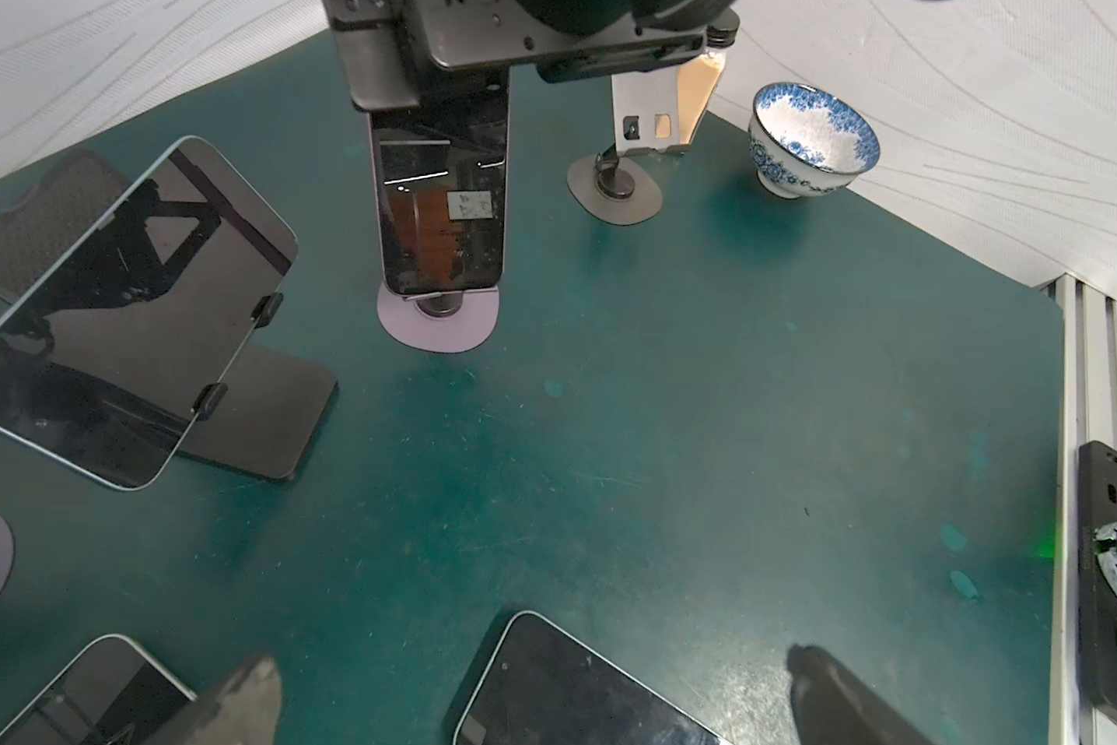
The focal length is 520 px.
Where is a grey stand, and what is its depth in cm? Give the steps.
Pixel: (612, 185)
Edges: (583, 158), (645, 220)
Apparent span = sqrt((645 - 583)^2 + (220 - 158)^2) = 88 px
Physical span ≈ 8.0 cm
Depth = focal length * physical span / apparent span = 520 * 8.0 / 88 = 47.3 cm
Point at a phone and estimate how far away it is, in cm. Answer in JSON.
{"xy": [570, 740], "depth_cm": 24.5}
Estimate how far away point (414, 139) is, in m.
0.263
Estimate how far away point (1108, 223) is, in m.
0.480
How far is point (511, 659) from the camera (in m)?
0.257
